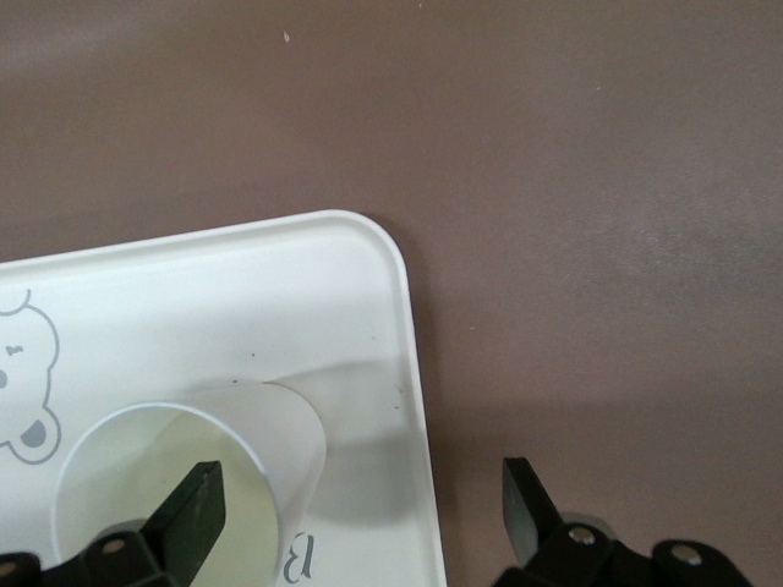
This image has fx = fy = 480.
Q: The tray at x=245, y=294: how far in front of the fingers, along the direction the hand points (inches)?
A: 2.7 inches.
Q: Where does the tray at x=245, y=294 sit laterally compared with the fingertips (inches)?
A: Left 2.4 inches.
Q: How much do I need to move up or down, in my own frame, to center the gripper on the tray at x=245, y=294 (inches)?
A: Up 2.1 inches.
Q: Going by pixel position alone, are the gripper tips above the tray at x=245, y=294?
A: No.
